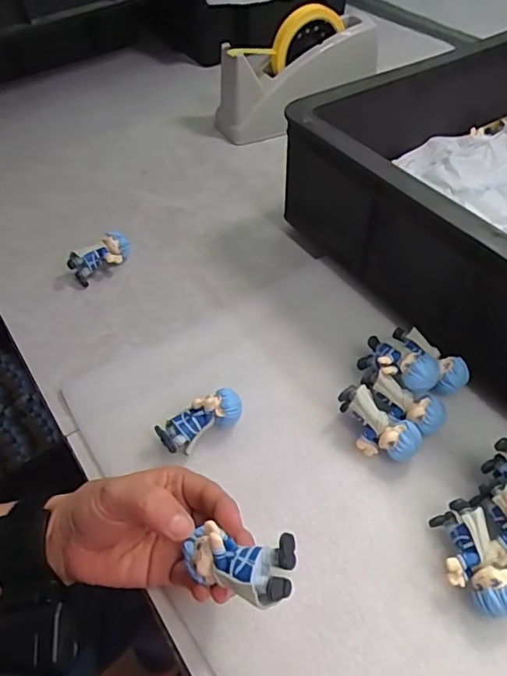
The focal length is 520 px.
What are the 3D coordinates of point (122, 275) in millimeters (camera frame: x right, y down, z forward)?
(-128, -61, 511)

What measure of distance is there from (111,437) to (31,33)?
23.35 inches

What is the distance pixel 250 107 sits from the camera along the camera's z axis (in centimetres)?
64.6

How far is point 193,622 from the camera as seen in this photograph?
1.008 ft

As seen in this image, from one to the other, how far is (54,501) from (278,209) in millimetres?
369

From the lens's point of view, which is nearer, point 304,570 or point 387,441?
point 304,570

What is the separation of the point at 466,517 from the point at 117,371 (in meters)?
0.28

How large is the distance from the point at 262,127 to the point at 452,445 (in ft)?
1.52

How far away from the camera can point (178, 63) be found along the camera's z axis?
82.3 centimetres

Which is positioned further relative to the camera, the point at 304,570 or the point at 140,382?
the point at 140,382

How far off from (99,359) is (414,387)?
0.836ft

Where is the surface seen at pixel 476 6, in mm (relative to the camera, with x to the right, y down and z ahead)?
(433, -641, 1013)

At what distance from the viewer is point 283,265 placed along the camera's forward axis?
50.8 centimetres

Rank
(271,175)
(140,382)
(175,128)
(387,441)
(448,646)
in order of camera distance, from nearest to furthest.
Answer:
(448,646), (387,441), (140,382), (271,175), (175,128)

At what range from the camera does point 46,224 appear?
0.57 m

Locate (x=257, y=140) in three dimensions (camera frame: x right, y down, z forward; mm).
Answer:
(5, -251, 668)

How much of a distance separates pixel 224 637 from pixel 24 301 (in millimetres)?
341

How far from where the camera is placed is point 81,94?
2.646 feet

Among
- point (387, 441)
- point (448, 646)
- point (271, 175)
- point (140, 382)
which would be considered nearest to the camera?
point (448, 646)

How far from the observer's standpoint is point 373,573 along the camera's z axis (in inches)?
12.63

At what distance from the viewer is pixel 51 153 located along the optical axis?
0.67 m

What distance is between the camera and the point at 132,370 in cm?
42.7

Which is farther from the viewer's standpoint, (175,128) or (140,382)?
(175,128)
